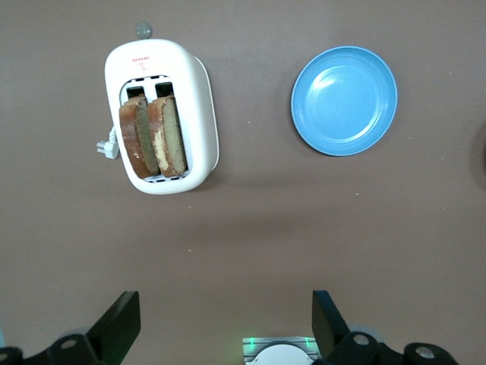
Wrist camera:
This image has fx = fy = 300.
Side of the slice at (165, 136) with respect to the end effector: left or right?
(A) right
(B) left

B

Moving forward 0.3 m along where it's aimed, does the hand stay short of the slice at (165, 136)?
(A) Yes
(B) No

B

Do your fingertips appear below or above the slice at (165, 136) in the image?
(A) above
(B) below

B

